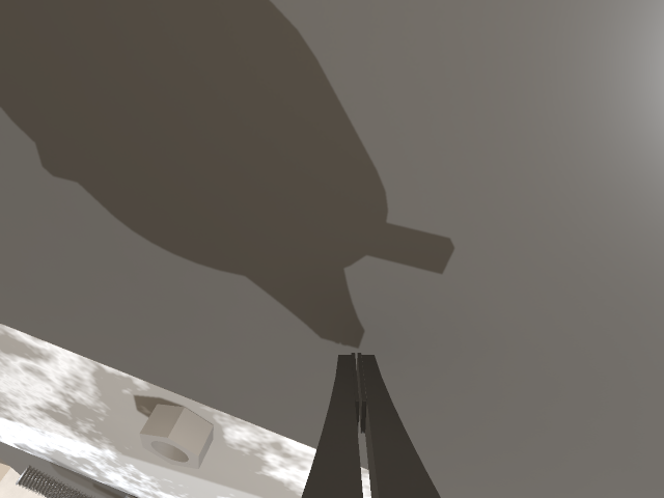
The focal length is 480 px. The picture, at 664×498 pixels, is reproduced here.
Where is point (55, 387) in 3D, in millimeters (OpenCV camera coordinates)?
(-161, 81, 278)

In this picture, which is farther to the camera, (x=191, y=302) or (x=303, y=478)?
(x=303, y=478)

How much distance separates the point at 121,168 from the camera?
14.0cm

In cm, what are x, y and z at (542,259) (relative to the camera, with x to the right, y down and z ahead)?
(5.3, 0.3, 12.0)

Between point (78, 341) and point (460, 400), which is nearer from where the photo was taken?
point (460, 400)

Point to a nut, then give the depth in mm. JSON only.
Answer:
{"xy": [177, 434], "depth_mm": 236}

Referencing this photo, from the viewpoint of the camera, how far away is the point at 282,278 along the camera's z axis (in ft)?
0.504

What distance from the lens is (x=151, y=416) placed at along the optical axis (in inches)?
9.67

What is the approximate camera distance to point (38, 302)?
21.3 cm

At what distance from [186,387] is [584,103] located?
0.670 feet

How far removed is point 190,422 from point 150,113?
6.79 inches

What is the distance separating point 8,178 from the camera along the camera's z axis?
0.521 feet

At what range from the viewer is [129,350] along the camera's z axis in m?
0.219

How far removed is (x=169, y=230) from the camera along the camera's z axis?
6.04 inches

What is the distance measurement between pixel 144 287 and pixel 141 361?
0.199ft

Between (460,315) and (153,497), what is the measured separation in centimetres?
35.3

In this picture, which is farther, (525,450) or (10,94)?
(525,450)

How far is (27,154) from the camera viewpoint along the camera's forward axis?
0.148 m
